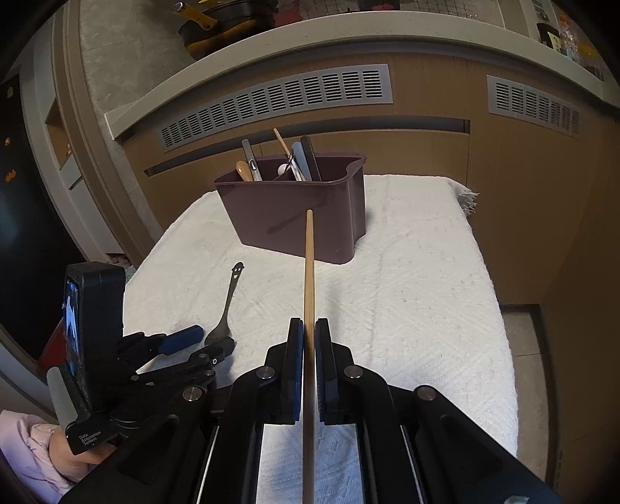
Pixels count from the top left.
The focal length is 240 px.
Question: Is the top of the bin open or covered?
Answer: Open

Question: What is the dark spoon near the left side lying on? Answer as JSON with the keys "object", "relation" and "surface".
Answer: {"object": "spoon", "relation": "on", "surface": "cloth"}

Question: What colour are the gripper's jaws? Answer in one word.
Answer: Black

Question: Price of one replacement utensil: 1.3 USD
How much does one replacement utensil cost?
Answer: 1.3 USD

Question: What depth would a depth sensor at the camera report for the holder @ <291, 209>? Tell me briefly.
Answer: In this image, the depth of the holder @ <291, 209> is roughly 25.2 cm.

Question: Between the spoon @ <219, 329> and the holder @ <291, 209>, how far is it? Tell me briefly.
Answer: The segment joining the holder @ <291, 209> and the spoon @ <219, 329> has a length of 15.1 cm.

